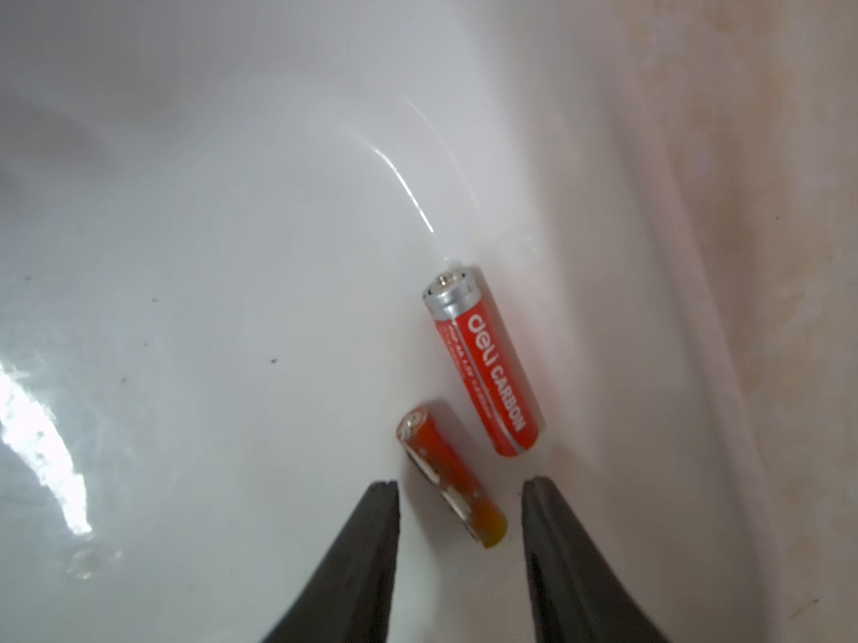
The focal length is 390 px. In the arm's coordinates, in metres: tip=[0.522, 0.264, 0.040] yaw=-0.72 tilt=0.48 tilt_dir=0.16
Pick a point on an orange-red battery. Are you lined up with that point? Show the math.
Orange-red battery: at (438, 458)
Where the gripper would land: (445, 486)
Gap right in the image ≈ -0.002 m
Gap up in the image ≈ 0.008 m
Image right, in the arm's axes = (cos(yaw), sin(yaw)) = (cos(-0.72), sin(-0.72)) = (0.752, -0.659)
Image up, in the arm's axes = (-sin(yaw), cos(yaw)) = (0.659, 0.752)
Move = gap right × image right + gap up × image up = -0.002 × (0.752, -0.659) + 0.008 × (0.659, 0.752) = (0.004, 0.007) m
Target = tip + move = (0.522, 0.264) + (0.004, 0.007) = (0.526, 0.271) m
Distance to move = √(0.004² + 0.007²) = 0.008 m
Lined up (within 0.02 m)? 0.008 < 0.02, so yes
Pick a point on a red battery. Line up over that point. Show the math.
Red battery: at (484, 368)
Where the gripper would land: (445, 486)
Gap right in the image ≈ 0.008 m
Gap up in the image ≈ 0.031 m
Image right, in the arm's axes = (cos(yaw), sin(yaw)) = (cos(-0.72), sin(-0.72)) = (0.752, -0.659)
Image up, in the arm's axes = (-sin(yaw), cos(yaw)) = (0.659, 0.752)
Move = gap right × image right + gap up × image up = 0.008 × (0.752, -0.659) + 0.031 × (0.659, 0.752) = (0.026, 0.018) m
Target = tip + move = (0.522, 0.264) + (0.026, 0.018) = (0.548, 0.282) m
Distance to move = √(0.026² + 0.018²) = 0.032 m
Lined up before moving (within 0.02 m)? 0.032 ≥ 0.02, so no
